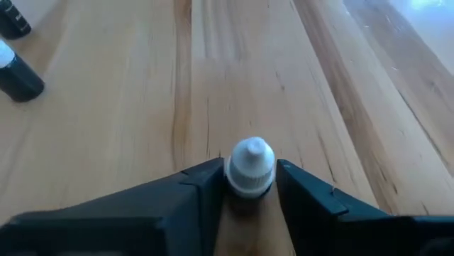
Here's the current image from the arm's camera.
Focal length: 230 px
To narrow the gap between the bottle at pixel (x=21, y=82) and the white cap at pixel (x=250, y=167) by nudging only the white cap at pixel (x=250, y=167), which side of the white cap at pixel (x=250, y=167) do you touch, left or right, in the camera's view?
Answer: right
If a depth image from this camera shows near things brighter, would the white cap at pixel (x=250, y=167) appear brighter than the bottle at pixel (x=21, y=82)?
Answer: yes
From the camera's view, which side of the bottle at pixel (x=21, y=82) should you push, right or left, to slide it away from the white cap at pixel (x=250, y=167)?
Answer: right
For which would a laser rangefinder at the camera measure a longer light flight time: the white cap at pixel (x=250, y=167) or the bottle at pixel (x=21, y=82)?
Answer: the bottle
